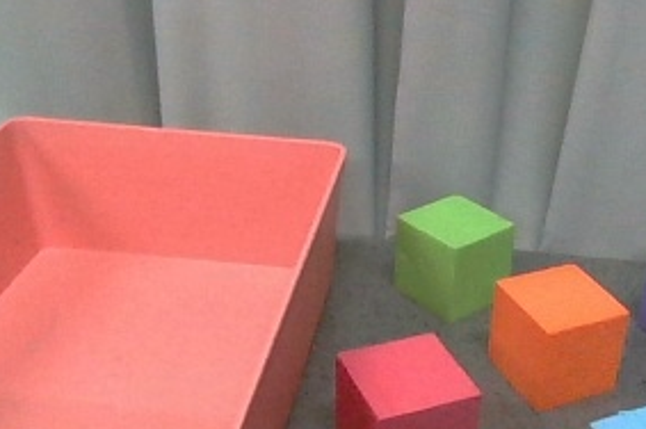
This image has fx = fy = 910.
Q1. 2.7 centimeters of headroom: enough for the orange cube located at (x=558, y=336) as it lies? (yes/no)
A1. no

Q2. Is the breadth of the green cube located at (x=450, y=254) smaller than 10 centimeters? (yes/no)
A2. yes

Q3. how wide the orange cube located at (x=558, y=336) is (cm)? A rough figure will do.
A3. 8

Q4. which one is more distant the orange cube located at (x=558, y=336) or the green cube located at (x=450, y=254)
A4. green cube

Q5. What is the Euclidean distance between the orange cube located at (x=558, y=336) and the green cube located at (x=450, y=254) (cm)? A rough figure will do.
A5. 12

